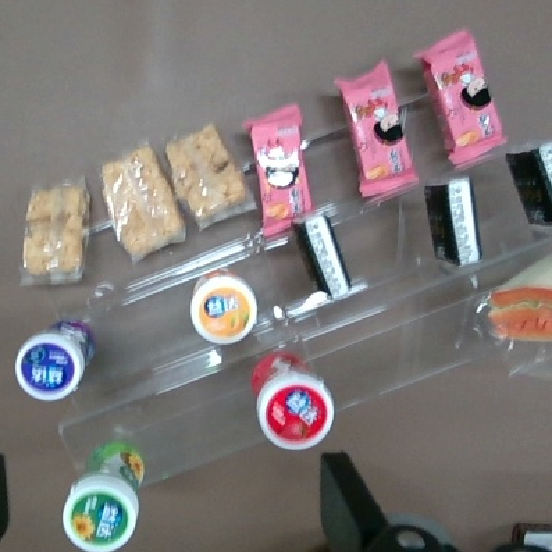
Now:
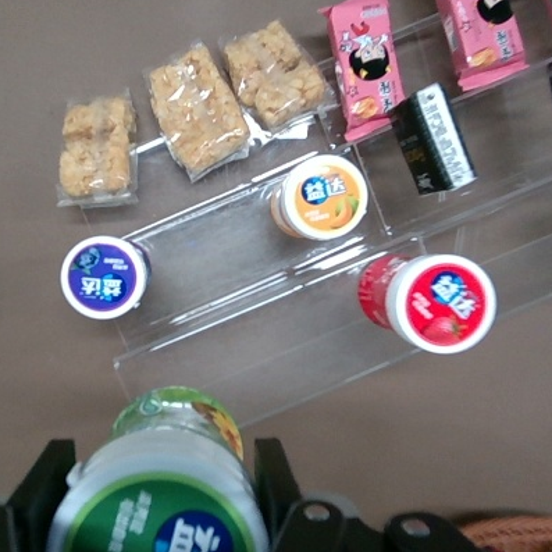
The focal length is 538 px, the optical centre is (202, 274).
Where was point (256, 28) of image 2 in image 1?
[194, 130]
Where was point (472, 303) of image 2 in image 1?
[315, 415]
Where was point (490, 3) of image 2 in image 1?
[384, 127]
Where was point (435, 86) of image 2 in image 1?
[320, 217]
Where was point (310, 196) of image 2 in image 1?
[211, 311]
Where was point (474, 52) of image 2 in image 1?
[370, 168]
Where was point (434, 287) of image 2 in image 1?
[288, 402]
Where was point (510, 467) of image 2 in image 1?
[399, 498]
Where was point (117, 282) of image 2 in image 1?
[59, 374]
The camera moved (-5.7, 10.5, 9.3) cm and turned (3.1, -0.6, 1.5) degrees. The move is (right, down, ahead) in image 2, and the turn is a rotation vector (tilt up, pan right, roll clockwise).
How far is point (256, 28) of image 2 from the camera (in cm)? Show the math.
In image 1: (194, 130)
Lens distortion: small
Without the rotation = (194, 130) rotated by (-3.1, 0.6, -1.5) degrees = (196, 161)
Shift in y = 161 - 28 = 133 px
Pixels from centre = 161 - 274 = -113 px
Depth = (focal length × move down - pixels from centre × move ahead) / shift = (538 × 10.5 - (-113) × 9.3) / 133 = (5649 - (-1050.9)) / 133 = 6699.9 / 133 = 50.4 cm
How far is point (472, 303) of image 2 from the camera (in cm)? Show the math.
In image 1: (315, 415)
Lens distortion: small
Without the rotation = (315, 415) rotated by (-3.1, 0.6, -1.5) degrees = (327, 444)
Shift in x = 327 - 472 = -145 px
Pixels from centre = 327 - 202 = 125 px
Depth = (focal length × move right - pixels from centre × move ahead) / shift = (538 × (-5.7) - 125 × 9.3) / (-145) = (-3066.6 - 1162.5) / (-145) = -4229.1 / (-145) = 29.2 cm
